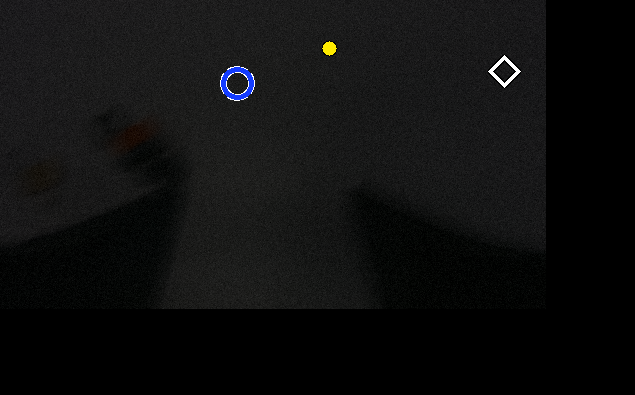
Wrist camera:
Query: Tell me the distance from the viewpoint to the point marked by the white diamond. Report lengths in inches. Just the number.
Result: 11.9
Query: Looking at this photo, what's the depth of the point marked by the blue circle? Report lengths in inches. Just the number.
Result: 12.9
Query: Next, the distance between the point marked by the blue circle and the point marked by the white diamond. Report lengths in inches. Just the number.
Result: 11.7
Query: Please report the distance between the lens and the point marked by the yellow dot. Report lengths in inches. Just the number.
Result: 12.7
